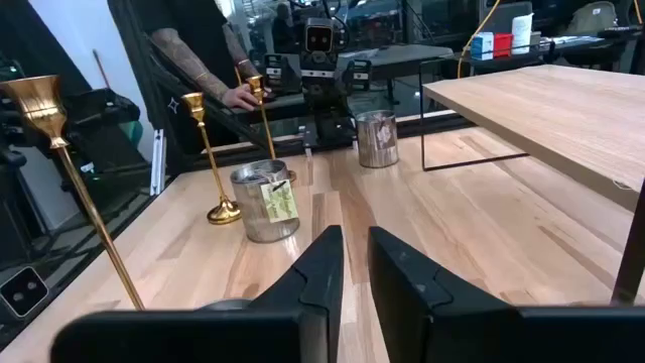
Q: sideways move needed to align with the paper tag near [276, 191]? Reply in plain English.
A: The lateral shift required before the jaws line up with the paper tag near [276, 191] is 8 centimetres to the left.
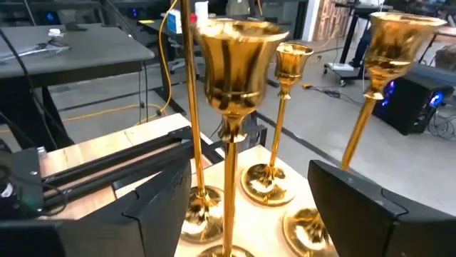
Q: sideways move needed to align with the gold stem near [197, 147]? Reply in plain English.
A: The lateral shift required before the jaws line up with the gold stem near [197, 147] is 4 centimetres to the left.
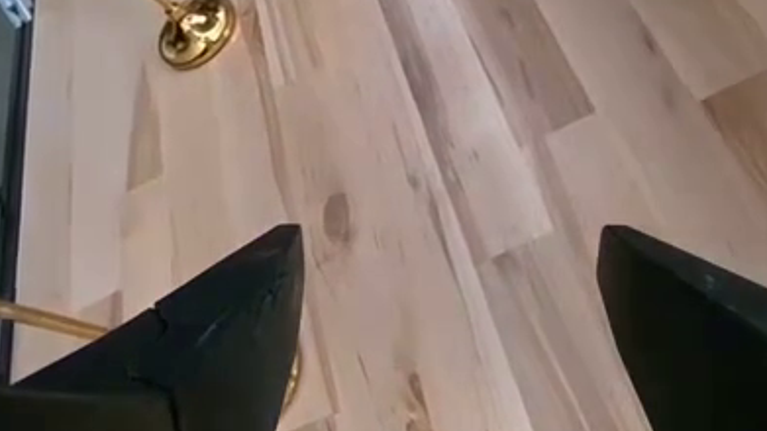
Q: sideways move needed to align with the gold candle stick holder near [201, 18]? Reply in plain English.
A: The lateral shift required before the jaws line up with the gold candle stick holder near [201, 18] is 16 centimetres to the left.
